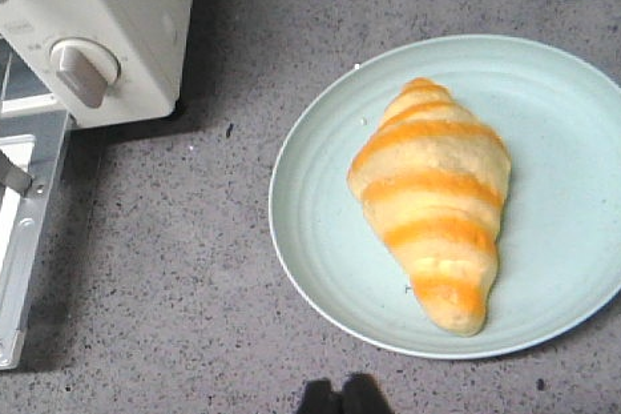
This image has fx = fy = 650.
[request] How far should the jaws open to grab the bread? No need to be exact.
[reply] Approximately 3 inches.
[request] Along the viewing direction, how far away is the bread? No need to be exact.
[reply] It's 13 inches away.
[request] Please tell me the depth of the pale green plate as seen from the camera. No need to be exact.
[reply] Around 13 inches.
[request] how far away is the bread seen at column 428, row 177 from the pale green plate seen at column 583, row 210
No need to be exact.
[reply] My estimate is 3 inches.
